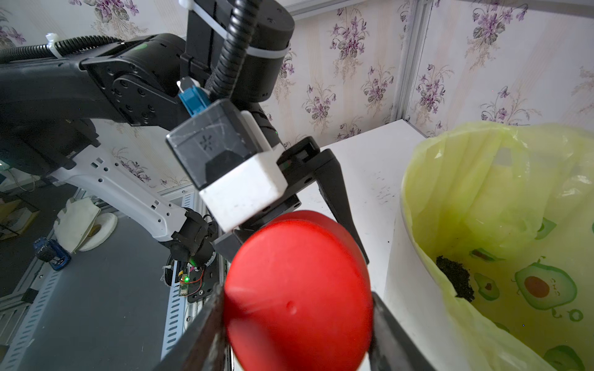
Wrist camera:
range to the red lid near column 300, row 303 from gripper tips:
1.6 centimetres
